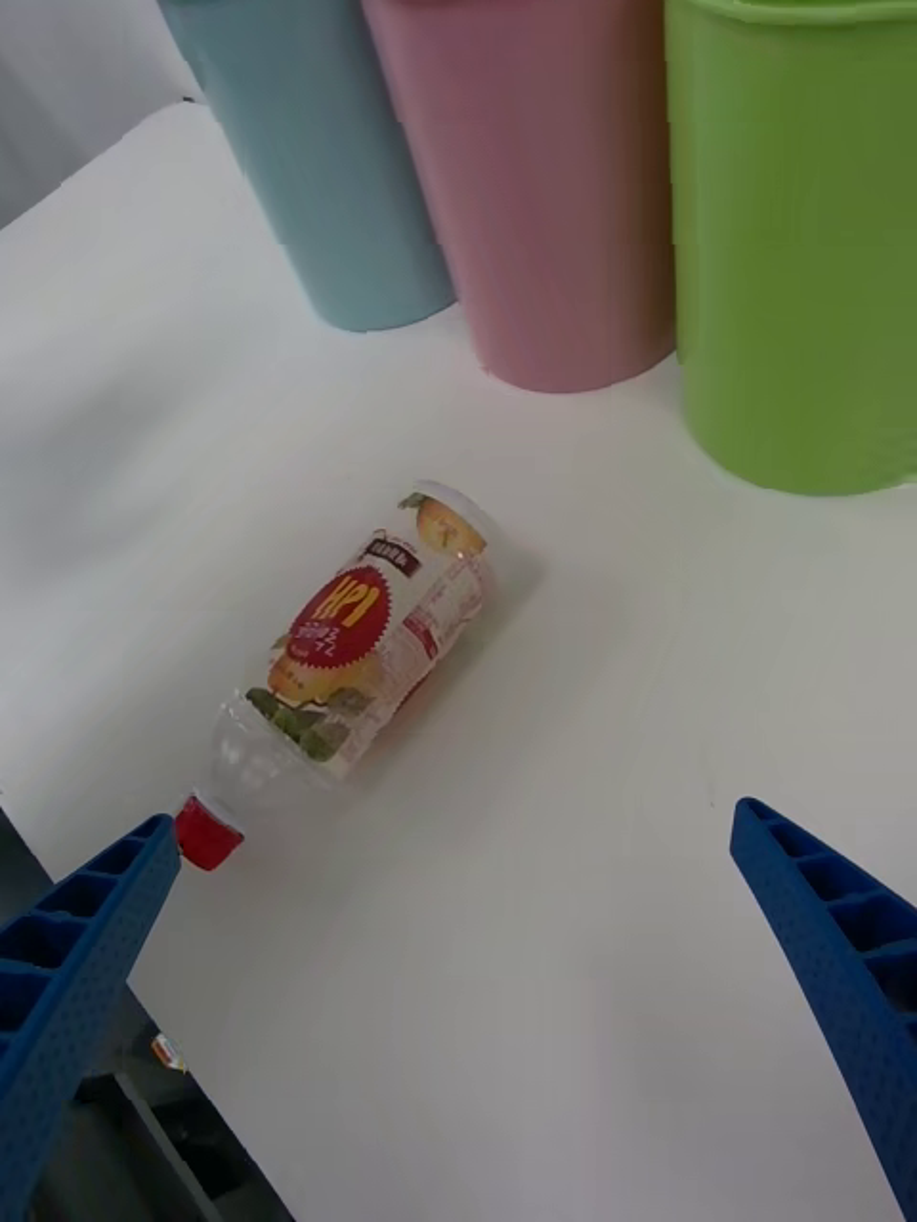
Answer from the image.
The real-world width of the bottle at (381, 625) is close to 6.4 centimetres.
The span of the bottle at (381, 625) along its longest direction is 20.8 centimetres.
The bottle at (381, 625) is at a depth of 34.7 centimetres.
